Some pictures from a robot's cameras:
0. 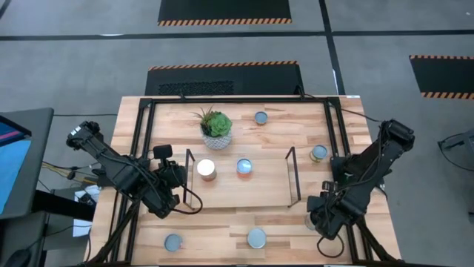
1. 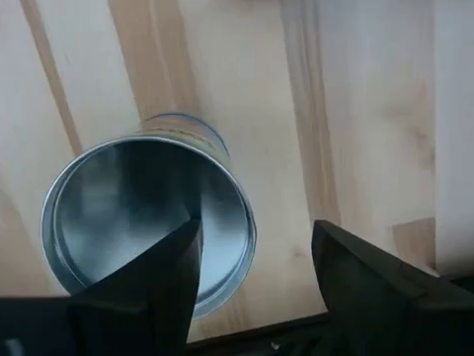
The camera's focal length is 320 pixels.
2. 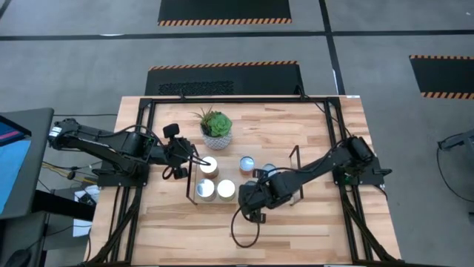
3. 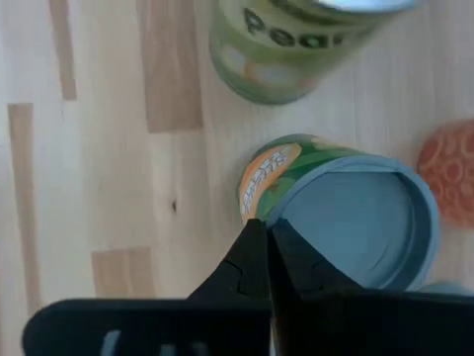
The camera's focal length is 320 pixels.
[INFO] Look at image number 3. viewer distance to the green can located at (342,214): 12.9 cm
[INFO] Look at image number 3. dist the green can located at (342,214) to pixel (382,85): 12.9 cm
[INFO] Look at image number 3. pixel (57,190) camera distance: 20.5 cm
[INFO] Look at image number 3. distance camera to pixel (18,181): 20.2 cm
